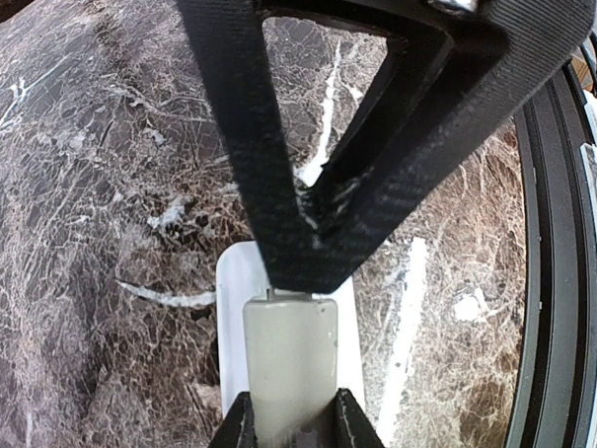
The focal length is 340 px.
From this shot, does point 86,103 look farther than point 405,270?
Yes

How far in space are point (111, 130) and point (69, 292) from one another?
0.292 ft

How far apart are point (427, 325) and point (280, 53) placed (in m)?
0.167

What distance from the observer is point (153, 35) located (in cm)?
19.4

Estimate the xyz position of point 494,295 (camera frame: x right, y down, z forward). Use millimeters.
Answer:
(89, 32, 133)

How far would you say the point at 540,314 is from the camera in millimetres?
130

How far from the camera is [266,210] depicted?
6.7cm

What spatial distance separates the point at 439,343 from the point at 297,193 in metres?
0.100

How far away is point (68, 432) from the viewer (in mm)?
102

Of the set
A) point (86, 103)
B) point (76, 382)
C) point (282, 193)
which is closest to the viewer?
point (282, 193)

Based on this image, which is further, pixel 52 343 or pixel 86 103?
pixel 86 103

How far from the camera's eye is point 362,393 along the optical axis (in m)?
0.116

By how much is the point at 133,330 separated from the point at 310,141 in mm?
117

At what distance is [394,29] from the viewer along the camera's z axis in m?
0.061

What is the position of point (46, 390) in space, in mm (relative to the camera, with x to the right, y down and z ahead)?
(-111, 74, 108)

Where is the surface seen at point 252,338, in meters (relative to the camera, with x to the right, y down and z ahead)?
(-0.012, 0.029, 0.082)

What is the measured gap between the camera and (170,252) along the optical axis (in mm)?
136

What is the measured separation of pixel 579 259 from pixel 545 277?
0.107 feet

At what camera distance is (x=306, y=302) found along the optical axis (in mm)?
82

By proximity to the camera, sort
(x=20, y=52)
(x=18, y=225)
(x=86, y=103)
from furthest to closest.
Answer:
(x=20, y=52) → (x=86, y=103) → (x=18, y=225)

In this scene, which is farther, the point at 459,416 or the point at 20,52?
the point at 20,52

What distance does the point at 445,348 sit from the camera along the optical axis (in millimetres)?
124

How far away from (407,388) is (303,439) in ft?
0.186
